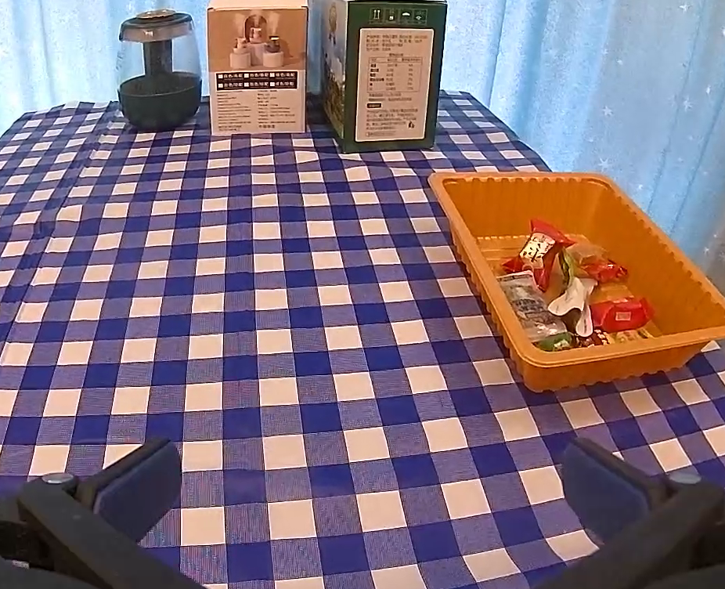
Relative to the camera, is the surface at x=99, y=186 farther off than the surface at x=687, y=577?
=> yes
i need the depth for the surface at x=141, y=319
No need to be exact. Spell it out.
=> forty-eight centimetres
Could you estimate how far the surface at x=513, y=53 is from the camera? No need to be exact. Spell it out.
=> one hundred centimetres
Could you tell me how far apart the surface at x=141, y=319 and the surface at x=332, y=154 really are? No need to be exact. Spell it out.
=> thirty-six centimetres
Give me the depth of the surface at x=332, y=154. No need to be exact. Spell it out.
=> seventy-three centimetres
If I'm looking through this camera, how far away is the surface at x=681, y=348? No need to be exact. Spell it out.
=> forty-two centimetres
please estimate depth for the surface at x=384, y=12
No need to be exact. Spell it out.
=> sixty-four centimetres
